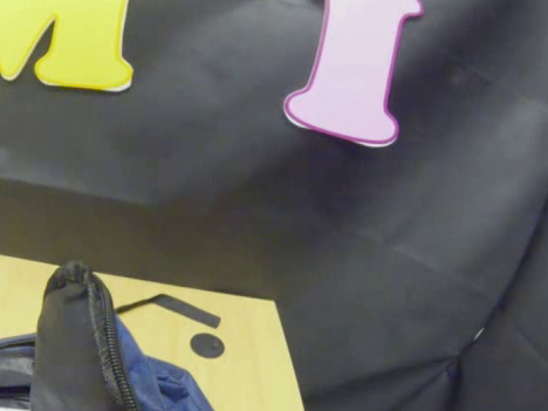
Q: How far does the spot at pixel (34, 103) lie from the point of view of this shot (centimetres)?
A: Looks like 50.9 centimetres.
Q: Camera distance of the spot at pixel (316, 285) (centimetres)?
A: I'd say 69.4 centimetres.
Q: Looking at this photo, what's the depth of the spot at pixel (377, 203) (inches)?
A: 24.8 inches from the camera.
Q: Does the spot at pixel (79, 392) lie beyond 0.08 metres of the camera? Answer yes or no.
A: Yes
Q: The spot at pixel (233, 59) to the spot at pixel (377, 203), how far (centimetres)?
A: Around 33.0 centimetres.
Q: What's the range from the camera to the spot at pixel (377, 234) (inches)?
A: 25.7 inches, roughly.
